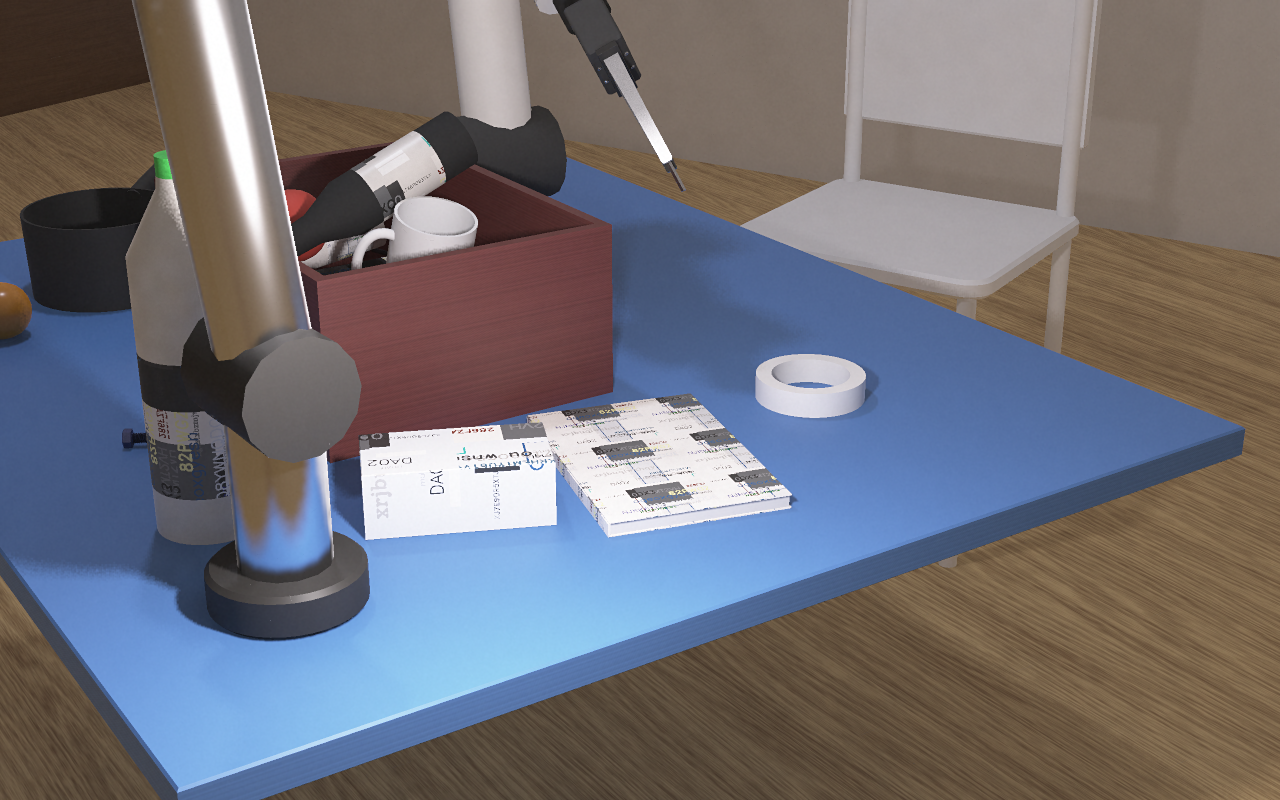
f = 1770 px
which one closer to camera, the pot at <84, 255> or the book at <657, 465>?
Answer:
The book.
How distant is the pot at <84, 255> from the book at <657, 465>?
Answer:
approx 0.76 m
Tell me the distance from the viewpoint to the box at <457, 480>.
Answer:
Roughly 1.42 m from the viewpoint.
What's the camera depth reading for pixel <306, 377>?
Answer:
It's 1.23 m away.
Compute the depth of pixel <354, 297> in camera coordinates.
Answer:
Pixel <354, 297> sits about 1.53 m away.
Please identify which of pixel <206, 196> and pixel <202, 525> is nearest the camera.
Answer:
Pixel <206, 196>, I think.
